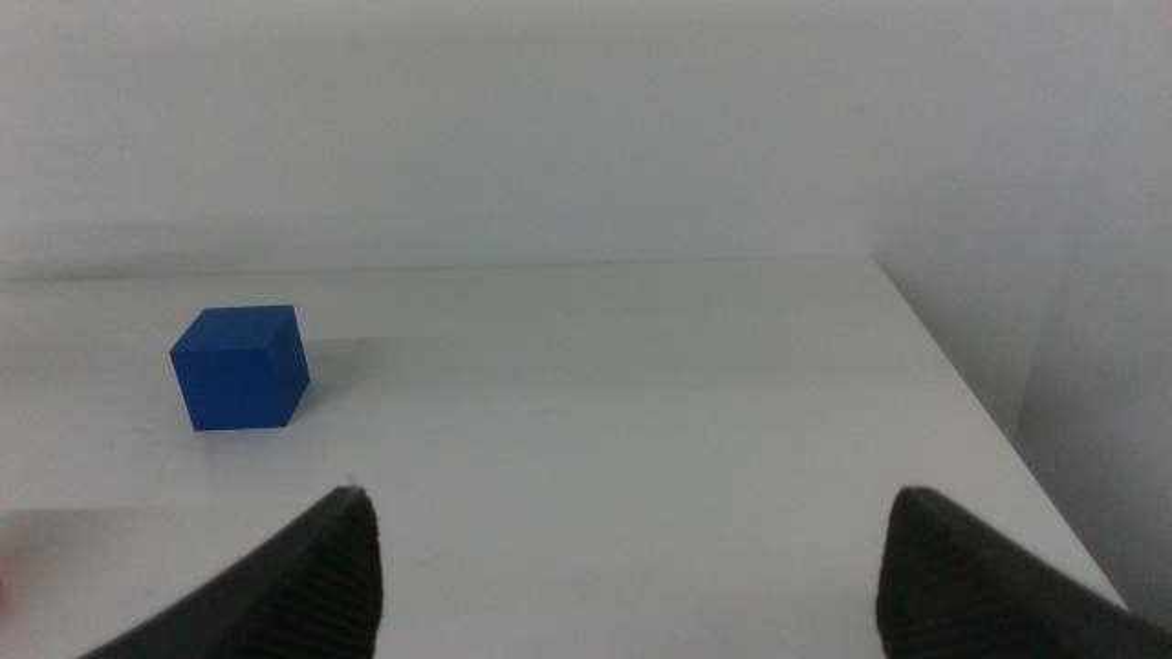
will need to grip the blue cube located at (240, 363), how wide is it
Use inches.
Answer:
approximately 2.7 in
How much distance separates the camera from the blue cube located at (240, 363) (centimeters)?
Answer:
approximately 43.3 cm
